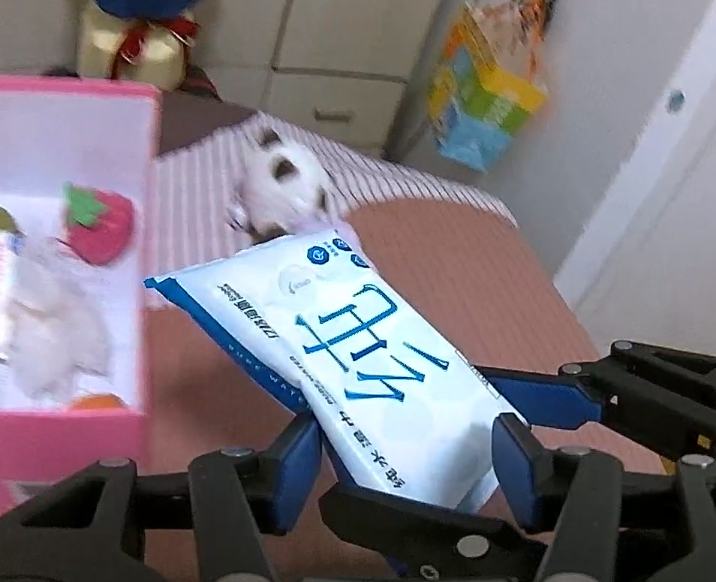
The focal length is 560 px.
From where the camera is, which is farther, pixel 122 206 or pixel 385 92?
pixel 385 92

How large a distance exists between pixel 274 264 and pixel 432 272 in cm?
32.8

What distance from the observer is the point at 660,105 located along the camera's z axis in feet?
2.245

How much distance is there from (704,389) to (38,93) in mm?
447

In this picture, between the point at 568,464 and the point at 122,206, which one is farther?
the point at 122,206

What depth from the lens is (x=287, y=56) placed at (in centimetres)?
112.4

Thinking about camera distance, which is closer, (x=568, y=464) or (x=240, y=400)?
(x=568, y=464)

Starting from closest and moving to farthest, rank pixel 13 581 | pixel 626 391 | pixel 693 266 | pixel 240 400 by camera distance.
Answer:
pixel 13 581, pixel 626 391, pixel 240 400, pixel 693 266

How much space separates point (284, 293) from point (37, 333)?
0.669 feet

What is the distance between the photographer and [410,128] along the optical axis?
4.378 ft

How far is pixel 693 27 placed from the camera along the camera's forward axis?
0.610 meters

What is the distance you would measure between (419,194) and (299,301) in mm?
442

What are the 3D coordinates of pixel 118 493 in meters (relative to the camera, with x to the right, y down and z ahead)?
(-0.041, 0.034, 0.084)

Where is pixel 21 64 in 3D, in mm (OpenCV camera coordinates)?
(-658, -433, 876)

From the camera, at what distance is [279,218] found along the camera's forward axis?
0.438 meters

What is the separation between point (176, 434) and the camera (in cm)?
31.5

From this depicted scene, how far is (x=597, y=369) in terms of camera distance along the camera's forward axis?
0.190 meters

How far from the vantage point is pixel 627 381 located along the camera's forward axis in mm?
177

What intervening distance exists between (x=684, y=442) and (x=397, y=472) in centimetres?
9.2

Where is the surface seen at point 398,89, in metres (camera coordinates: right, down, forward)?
(0.094, -0.488, 1.296)

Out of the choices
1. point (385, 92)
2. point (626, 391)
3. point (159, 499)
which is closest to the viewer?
point (159, 499)

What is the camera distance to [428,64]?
48.56 inches

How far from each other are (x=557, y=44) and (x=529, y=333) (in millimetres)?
626
